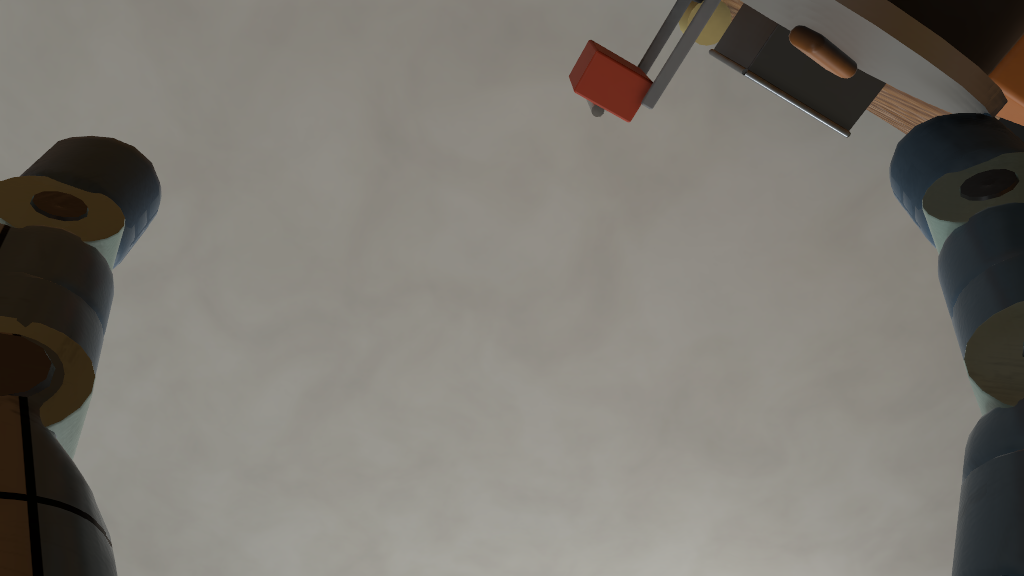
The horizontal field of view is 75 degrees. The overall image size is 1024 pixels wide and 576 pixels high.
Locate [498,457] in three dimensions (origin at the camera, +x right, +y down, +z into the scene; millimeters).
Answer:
(-45, 561, 2203)

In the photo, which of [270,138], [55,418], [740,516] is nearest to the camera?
[55,418]

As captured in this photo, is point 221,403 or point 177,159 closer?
point 177,159

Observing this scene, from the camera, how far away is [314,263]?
187.4 centimetres

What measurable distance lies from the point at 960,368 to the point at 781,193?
0.854 metres

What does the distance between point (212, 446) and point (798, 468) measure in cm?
194.0

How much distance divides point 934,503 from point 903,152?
2687mm

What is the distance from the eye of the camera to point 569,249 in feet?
6.062

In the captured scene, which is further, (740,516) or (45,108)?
(740,516)

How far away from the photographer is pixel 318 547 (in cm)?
240.9

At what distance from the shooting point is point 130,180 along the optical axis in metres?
0.106

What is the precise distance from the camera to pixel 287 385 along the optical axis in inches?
81.60

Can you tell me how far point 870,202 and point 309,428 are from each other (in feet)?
5.869

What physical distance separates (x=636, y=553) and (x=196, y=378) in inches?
63.75

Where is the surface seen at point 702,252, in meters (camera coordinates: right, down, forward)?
(0.529, -0.099, 1.849)

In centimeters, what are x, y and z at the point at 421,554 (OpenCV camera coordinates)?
(-32.9, 96.9, 242.1)

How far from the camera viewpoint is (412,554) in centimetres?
242.2

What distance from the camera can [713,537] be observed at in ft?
7.770

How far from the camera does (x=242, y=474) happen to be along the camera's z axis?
224.7 centimetres

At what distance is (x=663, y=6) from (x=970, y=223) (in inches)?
64.24

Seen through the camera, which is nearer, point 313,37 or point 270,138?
point 313,37

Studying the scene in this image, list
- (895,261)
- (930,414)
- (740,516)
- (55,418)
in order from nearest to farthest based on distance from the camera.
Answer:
(55,418)
(895,261)
(930,414)
(740,516)

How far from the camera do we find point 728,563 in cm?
243.0
